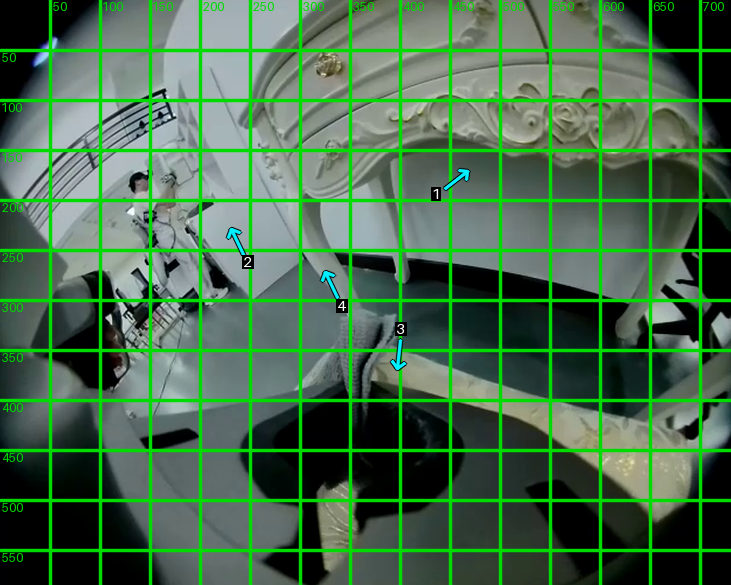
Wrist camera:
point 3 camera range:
11.9 centimeters
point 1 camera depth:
43.1 centimeters
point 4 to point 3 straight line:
39.3 centimeters
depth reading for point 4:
47.3 centimeters
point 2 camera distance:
104.0 centimeters
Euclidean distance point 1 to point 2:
140.5 centimeters
